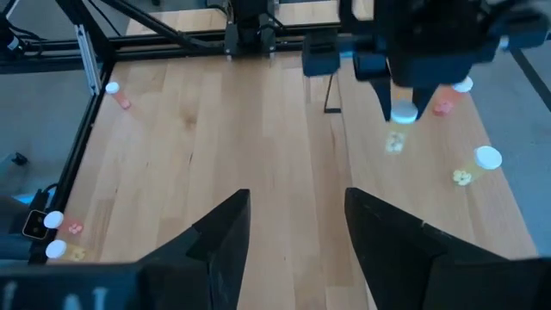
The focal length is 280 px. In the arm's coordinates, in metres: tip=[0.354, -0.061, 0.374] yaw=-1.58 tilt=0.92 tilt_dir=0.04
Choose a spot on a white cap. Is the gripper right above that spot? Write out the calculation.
White cap: at (488, 158)
Spot straight below the gripper: (294, 291)
Error right in the picture ≈ 0.214 m
Error up in the picture ≈ 0.110 m
Picture right, in the arm's axes = (cos(yaw), sin(yaw)) = (cos(-1.58), sin(-1.58)) = (-0.009, -1.000)
Picture up, in the arm's axes = (-sin(yaw), cos(yaw)) = (1.000, -0.009)
Move = error right * picture right + error up * picture up = 0.214 * (-0.009, -1.000) + 0.110 * (1.000, -0.009) = (0.108, -0.215) m
New position = tip + move = (0.354, -0.061) + (0.108, -0.215) = (0.462, -0.276) m
Length of the move = sqrt(0.108^2 + (-0.215)^2) = 0.241 m
Lined up (within 0.02 m)? 0.241 >= 0.02, so no
